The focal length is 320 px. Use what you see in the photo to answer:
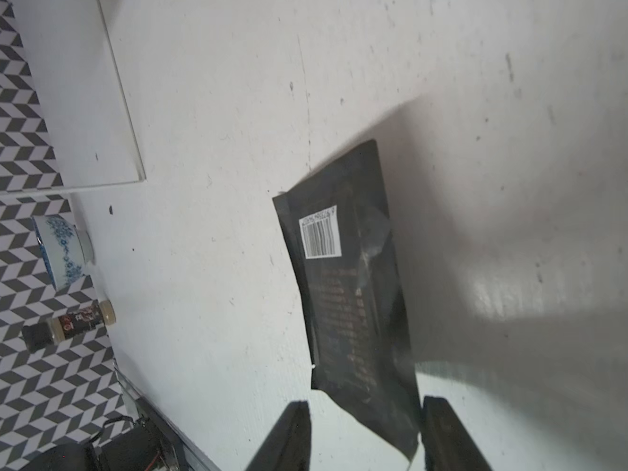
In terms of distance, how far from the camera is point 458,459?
0.063 metres

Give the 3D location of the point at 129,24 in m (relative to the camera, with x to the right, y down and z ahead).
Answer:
(-0.127, -0.137, 0.233)

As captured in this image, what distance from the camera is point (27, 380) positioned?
641mm

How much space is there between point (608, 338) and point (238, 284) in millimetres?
171

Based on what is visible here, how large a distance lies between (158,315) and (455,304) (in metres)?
0.334

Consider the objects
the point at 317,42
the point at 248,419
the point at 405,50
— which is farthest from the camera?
the point at 248,419

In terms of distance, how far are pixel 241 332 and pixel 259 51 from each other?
0.152 meters

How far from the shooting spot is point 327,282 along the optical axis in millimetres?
111

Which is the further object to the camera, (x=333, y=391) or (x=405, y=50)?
(x=333, y=391)

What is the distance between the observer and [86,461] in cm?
42.4

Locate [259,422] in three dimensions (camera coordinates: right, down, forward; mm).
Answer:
(-35, 118, 221)

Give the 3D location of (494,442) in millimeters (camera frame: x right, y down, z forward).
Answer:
(56, 59, 93)

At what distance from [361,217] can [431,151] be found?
2.6cm

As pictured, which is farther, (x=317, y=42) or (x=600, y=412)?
(x=317, y=42)

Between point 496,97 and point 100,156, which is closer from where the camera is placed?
point 496,97

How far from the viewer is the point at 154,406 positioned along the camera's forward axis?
0.472 meters

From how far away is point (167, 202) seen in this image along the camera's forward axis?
256 mm

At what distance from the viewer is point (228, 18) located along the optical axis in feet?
0.478

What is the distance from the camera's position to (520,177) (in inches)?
2.80

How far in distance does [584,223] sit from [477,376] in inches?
2.03

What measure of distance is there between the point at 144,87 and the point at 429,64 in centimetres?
22.5

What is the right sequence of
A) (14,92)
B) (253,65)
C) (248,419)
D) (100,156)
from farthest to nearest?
(14,92) → (100,156) → (248,419) → (253,65)

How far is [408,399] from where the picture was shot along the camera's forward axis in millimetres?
89
